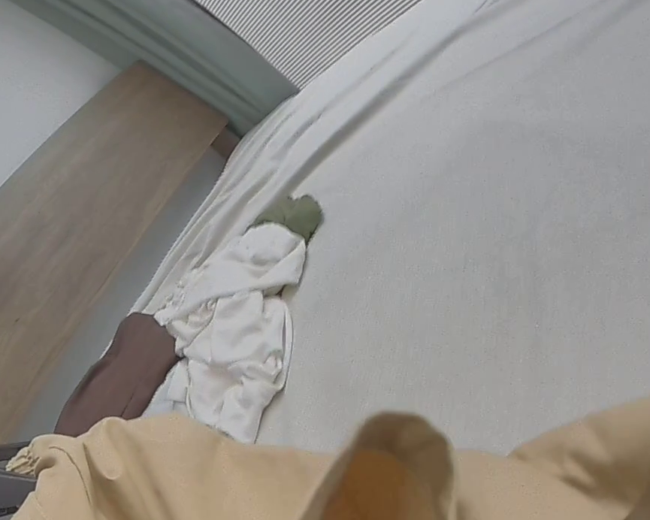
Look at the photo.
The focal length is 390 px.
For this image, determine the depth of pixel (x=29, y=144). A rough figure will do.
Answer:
It's about 93cm away.
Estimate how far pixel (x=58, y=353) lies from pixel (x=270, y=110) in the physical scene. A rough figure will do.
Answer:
About 101cm, straight-line.
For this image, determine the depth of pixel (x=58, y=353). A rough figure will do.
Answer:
Looks like 74cm.
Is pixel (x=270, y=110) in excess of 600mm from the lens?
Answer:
Yes
